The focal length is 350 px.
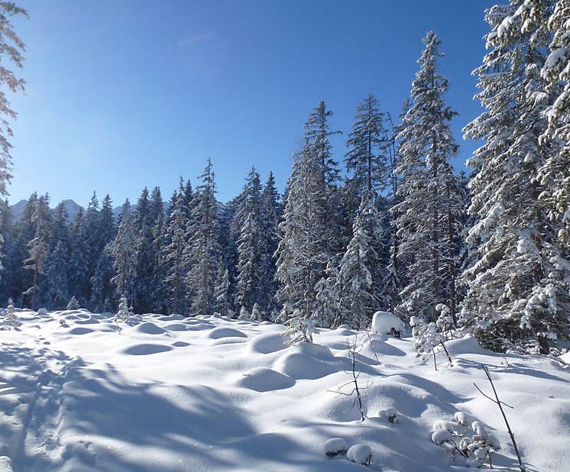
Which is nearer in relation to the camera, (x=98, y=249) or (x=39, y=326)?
(x=39, y=326)

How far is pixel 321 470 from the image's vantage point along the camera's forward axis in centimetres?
329

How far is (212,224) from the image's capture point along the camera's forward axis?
35007mm

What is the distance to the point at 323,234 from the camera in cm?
2348

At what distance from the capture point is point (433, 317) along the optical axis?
1900 centimetres

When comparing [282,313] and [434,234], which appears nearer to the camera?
[434,234]

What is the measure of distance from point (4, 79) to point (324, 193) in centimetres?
1729

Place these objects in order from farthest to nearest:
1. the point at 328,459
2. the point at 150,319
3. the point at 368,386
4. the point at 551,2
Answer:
the point at 150,319 > the point at 551,2 > the point at 368,386 > the point at 328,459

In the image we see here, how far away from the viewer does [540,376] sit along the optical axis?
19.7 ft

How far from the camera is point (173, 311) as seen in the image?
40.6 metres

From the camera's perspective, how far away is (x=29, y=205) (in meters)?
57.0

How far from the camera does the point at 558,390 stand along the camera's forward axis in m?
5.22

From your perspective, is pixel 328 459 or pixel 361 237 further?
pixel 361 237

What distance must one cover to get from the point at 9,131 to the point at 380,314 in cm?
1682

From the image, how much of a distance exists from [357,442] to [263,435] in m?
1.09

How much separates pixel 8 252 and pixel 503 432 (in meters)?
65.3

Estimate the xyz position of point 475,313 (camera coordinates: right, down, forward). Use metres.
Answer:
(6.30, 2.57, 11.40)

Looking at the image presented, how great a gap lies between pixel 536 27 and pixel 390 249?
15.5 metres

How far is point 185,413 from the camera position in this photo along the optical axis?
479 cm

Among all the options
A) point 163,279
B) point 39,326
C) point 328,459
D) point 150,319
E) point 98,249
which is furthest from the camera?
point 98,249

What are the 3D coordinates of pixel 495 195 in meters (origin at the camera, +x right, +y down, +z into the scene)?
(6.69, -1.26, 11.14)

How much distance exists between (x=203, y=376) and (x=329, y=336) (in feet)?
18.4

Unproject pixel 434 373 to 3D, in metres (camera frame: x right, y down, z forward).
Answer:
(2.88, 2.66, 6.60)
